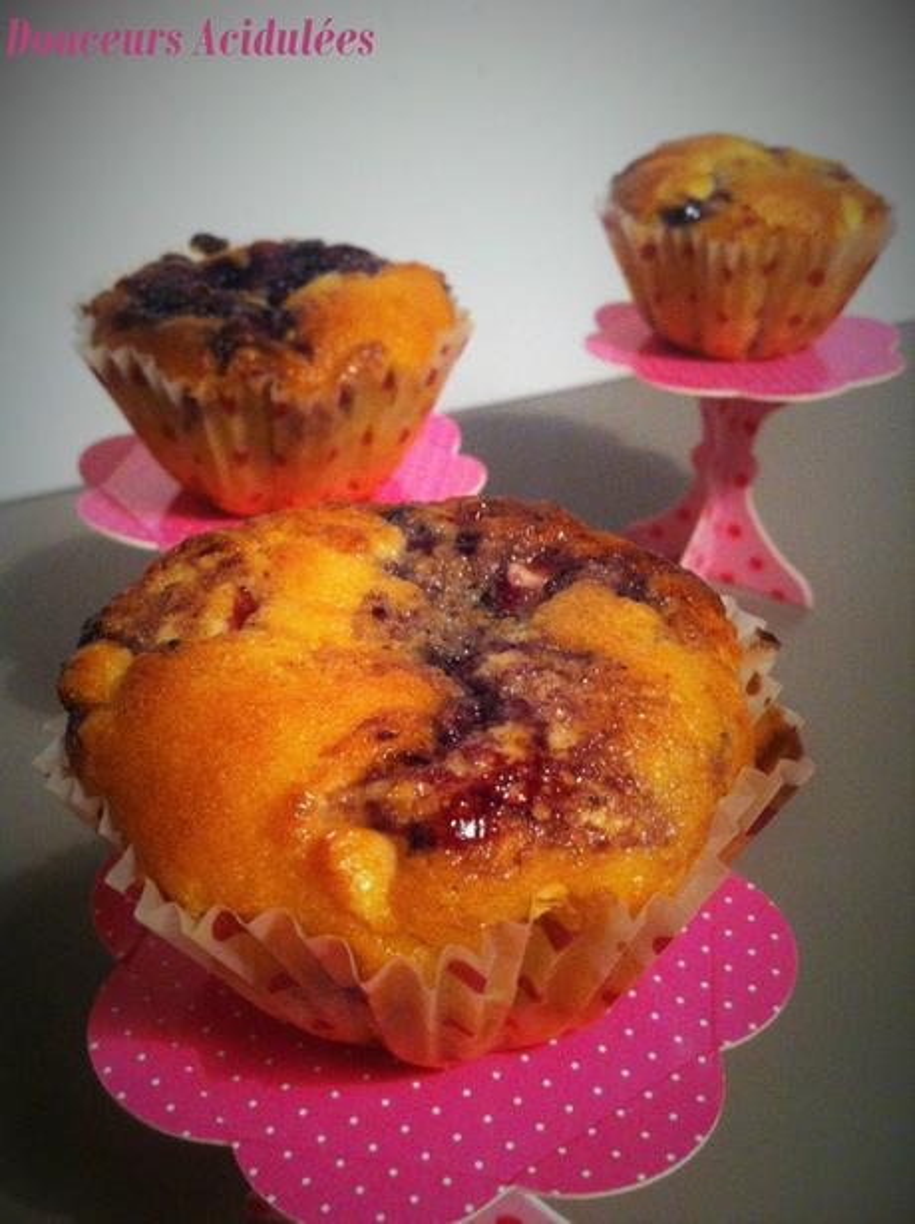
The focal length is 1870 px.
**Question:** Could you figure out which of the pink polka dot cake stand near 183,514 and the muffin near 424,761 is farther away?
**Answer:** The pink polka dot cake stand

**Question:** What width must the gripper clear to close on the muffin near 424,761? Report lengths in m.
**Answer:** 0.081 m

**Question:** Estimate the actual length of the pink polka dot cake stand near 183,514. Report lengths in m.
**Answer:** 0.070 m

